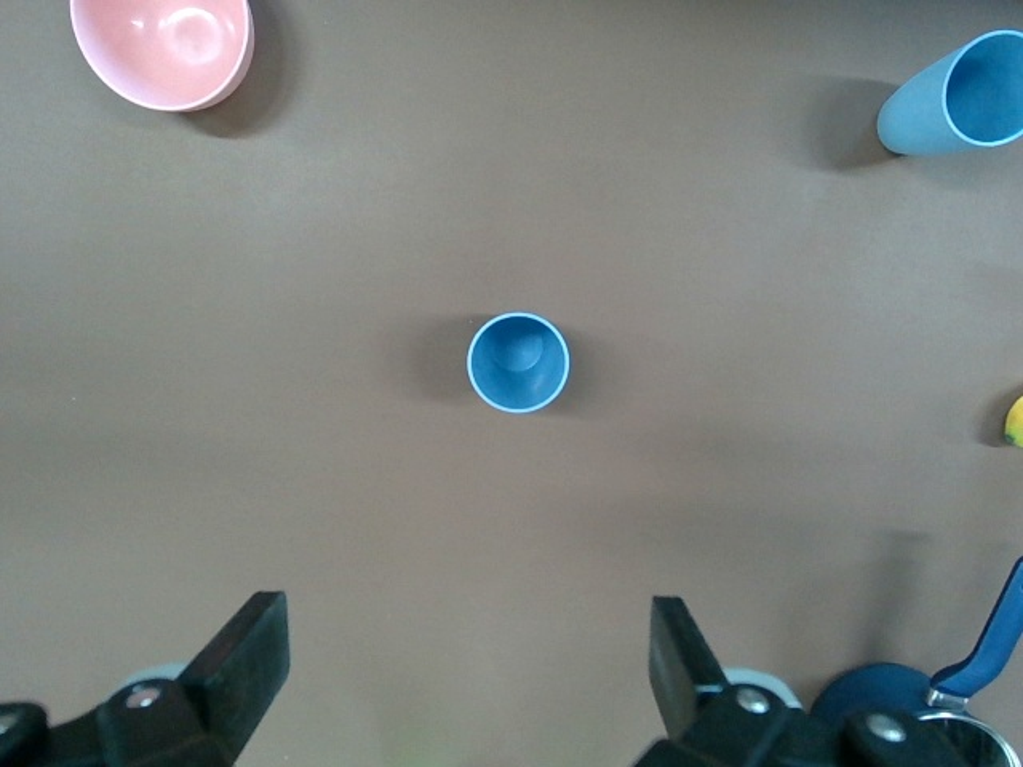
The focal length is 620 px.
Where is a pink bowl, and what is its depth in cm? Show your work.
Location: (165, 55)
Edge pixels: (83, 55), (251, 55)
Size in pixels = 251 − 83 = 168 px
Physical size ≈ 12.7 cm
Distance from the camera = focal length × physical size / size in pixels = 620 × 12.7 / 168 = 46.9 cm
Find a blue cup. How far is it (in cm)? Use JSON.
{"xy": [517, 363], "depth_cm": 58.5}
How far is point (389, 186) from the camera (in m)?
0.552
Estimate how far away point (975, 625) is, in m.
0.647
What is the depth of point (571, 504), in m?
0.614
